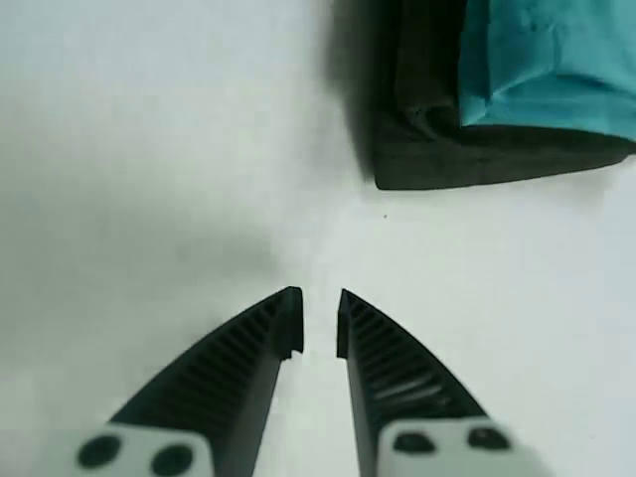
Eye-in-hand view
**How far into the scene is the black shirt near column 427, row 149, counting from the camera, in cm?**
14.6 centimetres

**Calculate the distance from the teal shirt near column 547, row 60 to the black shirt near column 427, row 149. I need it in cm.**
4.6 centimetres

**is the teal shirt near column 547, row 60 nearer to camera compared to the surface at column 548, row 207
Return a boolean.**
true

**Not the pixel distance, the real one: how far is the surface at column 615, row 17 from the surface at column 143, row 188, in cm?**
13.7 centimetres

**Is the surface at column 143, row 188 nearer to the point the photo was taken from than the surface at column 554, row 19? Return a boolean.**
false

**distance from camera to the surface at column 615, row 17, in cm?**
11.7 centimetres

**is the surface at column 508, row 379 more distant from the lens than the surface at column 329, row 197
Return a boolean.**
true

